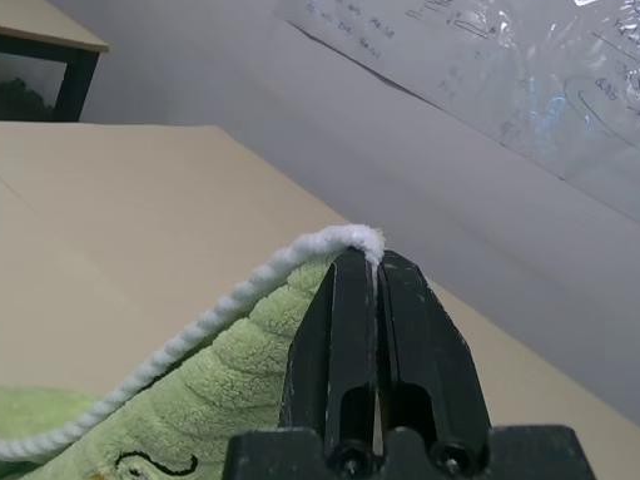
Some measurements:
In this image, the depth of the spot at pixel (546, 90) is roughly 43 inches.
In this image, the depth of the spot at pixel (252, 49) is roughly 57 inches.
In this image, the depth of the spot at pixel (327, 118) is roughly 54 inches.
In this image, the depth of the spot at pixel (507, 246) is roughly 47 inches.
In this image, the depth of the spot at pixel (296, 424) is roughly 3 inches.
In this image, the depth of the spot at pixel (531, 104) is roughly 43 inches.
